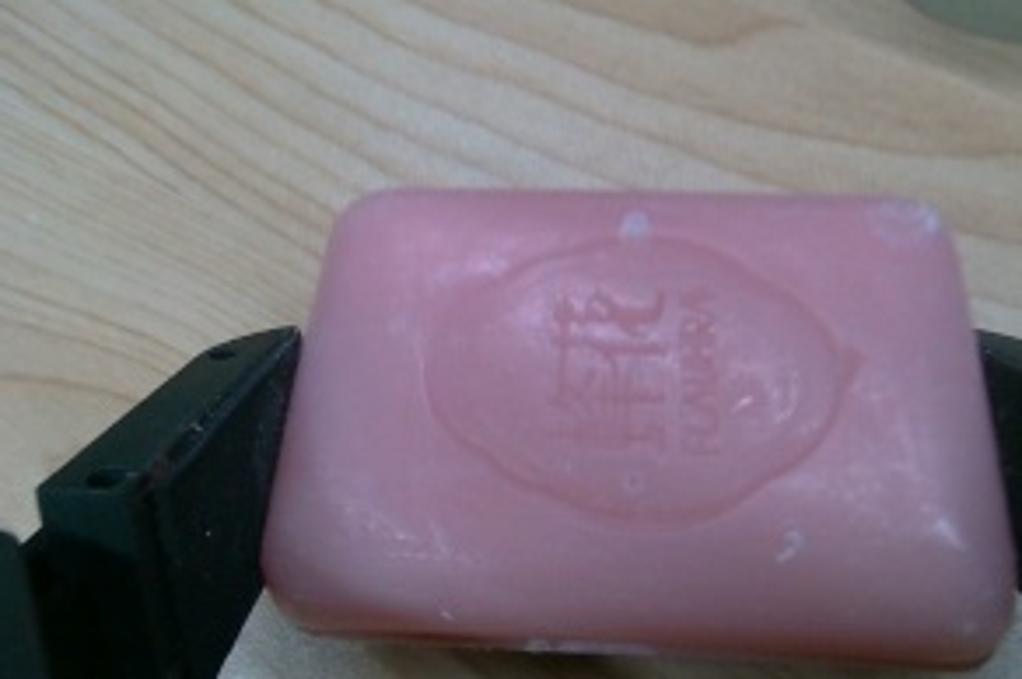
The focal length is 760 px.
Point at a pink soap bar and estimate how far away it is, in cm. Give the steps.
Pixel: (635, 428)
Opposite edges: (292, 414), (988, 434)
Apparent span = sqrt((988 - 292)**2 + (434 - 414)**2) = 696 px
Physical span ~ 7.0 cm
Depth = focal length * physical span / apparent span = 760 * 7.0 / 696 = 7.6 cm
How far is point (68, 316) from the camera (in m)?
0.119
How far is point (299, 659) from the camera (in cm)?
9.7
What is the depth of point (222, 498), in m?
0.070
